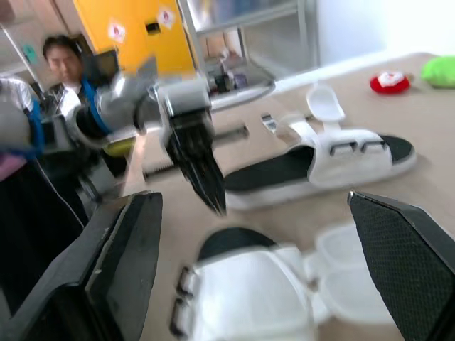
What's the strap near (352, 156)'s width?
6.7 centimetres, roughly.

